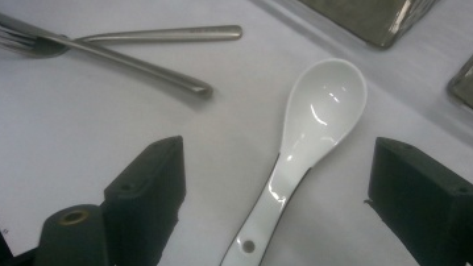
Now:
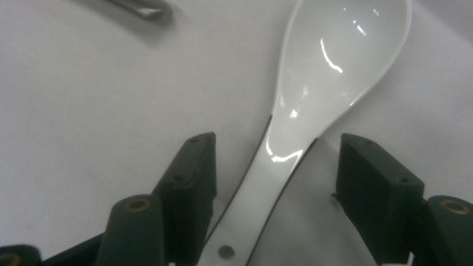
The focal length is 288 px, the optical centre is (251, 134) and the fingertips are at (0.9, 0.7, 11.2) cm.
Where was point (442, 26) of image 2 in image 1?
[392, 98]
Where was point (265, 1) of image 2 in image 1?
[274, 84]
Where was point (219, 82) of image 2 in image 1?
[243, 134]
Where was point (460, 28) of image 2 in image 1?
[405, 99]
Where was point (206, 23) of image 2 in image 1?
[235, 97]
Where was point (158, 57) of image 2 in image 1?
[202, 118]
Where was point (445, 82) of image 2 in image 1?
[399, 134]
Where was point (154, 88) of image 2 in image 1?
[198, 139]
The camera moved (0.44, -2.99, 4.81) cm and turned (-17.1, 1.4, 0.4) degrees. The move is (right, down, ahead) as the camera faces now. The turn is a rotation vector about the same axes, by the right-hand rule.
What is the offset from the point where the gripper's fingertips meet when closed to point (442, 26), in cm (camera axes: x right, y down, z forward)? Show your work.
Match in image 1: (392, 98)
Lens distortion: small
Corrected for the turn = (392, 98) rotated by (17.1, -1.4, -0.4) degrees = (395, 4)
Disparity in x = 395 - 442 = -47 px
Pixels from centre = 395 - 251 = 144 px
Depth = (focal length × move right - pixels from centre × move ahead) / disparity = (288 × 0.44 - 144 × 4.81) / (-47) = (126.72 - 692.64) / (-47) = -565.92 / (-47) = 12.0 cm
Right of the camera = (x - centre x) × depth / focal length = (442 - 251) × 12.0 / 288 = 8.0 cm
Down from the camera = (y - centre y) × depth / focal length = (26 - 134) × 12.0 / 288 = -4.5 cm
From the fingertips = (right, down, depth) - fingertips = (8.0, -4.5, 12.0) - (0.9, 0.7, 11.2) = (7.1, -5.2, 0.8) cm
Between the fingers? no
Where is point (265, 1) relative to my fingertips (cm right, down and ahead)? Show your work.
Match in image 1: (274, 84)
Lens distortion: small
Corrected for the turn = (274, 84) rotated by (17.1, -1.4, -0.4) degrees = (268, -12)
Disparity in y = -12 - 1 = -13 px
Pixels from centre = -12 - 134 = -146 px
Depth = (focal length × move down - pixels from centre × move ahead) / disparity = (288 × (-2.99) - (-146) × 4.81) / (-13) = (-861.12 - (-702.26)) / (-13) = -158.86 / (-13) = 12.2 cm
Right of the camera = (x - centre x) × depth / focal length = (265 - 251) × 12.2 / 288 = 0.6 cm
Down from the camera = (y - centre y) × depth / focal length = (1 - 134) × 12.2 / 288 = -5.6 cm
From the fingertips = (right, down, depth) - fingertips = (0.6, -5.6, 12.2) - (0.9, 0.7, 11.2) = (-0.3, -6.3, 1.0) cm
Between the fingers? no
